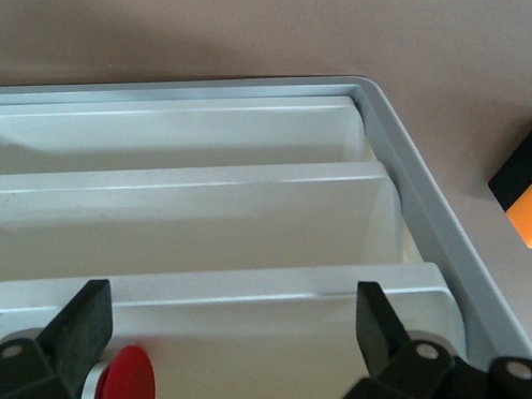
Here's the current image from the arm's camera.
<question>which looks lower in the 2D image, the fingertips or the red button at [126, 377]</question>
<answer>the red button at [126, 377]</answer>
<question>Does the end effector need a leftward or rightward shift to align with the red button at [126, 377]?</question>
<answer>left</answer>
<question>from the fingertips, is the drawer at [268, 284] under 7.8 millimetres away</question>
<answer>no</answer>
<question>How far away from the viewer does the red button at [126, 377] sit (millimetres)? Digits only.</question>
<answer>162</answer>
